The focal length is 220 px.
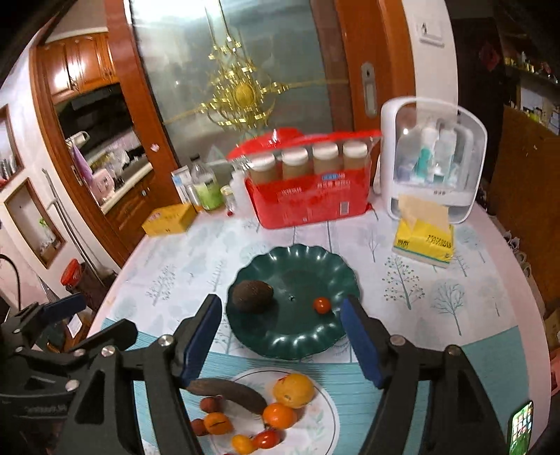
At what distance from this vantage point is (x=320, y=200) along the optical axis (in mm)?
475

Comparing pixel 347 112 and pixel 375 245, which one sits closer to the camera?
pixel 375 245

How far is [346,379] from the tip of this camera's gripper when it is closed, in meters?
0.24

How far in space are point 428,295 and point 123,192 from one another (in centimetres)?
170.9

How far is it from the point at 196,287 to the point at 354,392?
1.256ft

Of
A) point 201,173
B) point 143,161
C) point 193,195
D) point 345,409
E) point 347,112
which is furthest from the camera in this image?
point 143,161

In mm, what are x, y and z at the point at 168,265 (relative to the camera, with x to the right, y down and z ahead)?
(-306, 67, 523)

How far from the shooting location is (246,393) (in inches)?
9.77

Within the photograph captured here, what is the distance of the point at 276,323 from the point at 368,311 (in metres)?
0.16

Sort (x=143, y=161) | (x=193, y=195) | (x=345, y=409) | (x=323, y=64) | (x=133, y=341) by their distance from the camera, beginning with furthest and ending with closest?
(x=143, y=161) > (x=193, y=195) > (x=323, y=64) > (x=345, y=409) > (x=133, y=341)

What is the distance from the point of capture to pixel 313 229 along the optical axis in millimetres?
522

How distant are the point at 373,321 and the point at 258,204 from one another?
1.406ft

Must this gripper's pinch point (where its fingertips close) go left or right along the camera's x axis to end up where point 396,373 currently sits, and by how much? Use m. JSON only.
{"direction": "right", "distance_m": 0.041}

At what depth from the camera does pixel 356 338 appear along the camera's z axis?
0.09m

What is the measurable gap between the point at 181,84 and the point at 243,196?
1.396ft

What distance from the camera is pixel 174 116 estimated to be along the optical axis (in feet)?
1.80

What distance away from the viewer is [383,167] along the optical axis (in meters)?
0.45

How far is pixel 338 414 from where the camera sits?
22.3 centimetres

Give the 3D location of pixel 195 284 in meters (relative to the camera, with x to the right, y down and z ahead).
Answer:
(-0.198, 0.101, 0.459)

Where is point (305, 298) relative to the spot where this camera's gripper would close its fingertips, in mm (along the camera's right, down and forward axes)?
(43, 68, 247)

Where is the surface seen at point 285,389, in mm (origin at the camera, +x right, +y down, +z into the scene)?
(6, 195, 232)

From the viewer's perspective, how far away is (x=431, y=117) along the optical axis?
0.36 m

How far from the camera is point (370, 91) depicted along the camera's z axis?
0.44 meters

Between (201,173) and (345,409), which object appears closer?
(345,409)

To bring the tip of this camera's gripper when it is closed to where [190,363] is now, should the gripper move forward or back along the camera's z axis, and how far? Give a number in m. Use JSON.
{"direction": "back", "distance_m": 0.058}

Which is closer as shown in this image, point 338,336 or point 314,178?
point 338,336

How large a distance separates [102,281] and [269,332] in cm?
156.5
